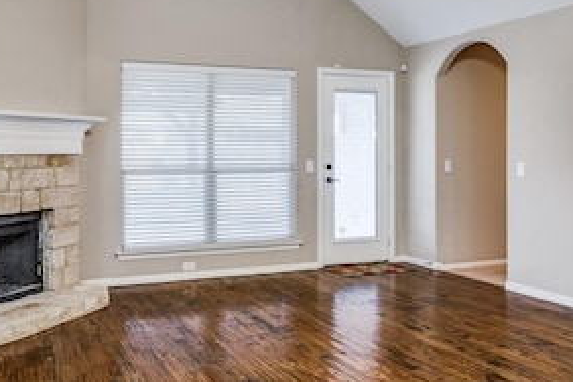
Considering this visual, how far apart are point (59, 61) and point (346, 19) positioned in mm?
3095

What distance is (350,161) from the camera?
7.02 m

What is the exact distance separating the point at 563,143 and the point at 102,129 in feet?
13.3

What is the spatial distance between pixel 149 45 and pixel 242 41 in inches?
38.1

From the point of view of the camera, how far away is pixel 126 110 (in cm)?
592

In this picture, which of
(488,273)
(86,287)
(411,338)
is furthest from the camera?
(488,273)

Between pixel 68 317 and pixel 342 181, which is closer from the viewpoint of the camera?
pixel 68 317

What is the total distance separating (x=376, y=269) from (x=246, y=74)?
2474 millimetres

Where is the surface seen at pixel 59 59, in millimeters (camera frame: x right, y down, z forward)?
(-1976, -1148, 5372)

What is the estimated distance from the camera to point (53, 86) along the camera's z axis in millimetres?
5338

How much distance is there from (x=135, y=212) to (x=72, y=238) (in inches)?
28.5

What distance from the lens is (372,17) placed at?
6922mm

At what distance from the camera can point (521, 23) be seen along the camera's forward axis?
18.7 feet

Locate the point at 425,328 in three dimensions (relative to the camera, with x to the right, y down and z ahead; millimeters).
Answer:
(1006, 984, 4748)

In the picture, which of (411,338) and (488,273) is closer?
(411,338)

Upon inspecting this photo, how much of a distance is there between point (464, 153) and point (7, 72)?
469cm

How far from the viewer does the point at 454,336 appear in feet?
14.9

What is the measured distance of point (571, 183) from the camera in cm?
537

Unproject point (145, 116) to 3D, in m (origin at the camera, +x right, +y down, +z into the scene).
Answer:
(-1.37, -0.72, 6.01)

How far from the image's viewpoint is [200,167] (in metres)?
6.28

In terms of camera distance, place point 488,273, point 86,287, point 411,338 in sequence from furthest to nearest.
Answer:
point 488,273, point 86,287, point 411,338

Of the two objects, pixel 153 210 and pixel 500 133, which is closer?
pixel 153 210

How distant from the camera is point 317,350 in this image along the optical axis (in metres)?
4.22
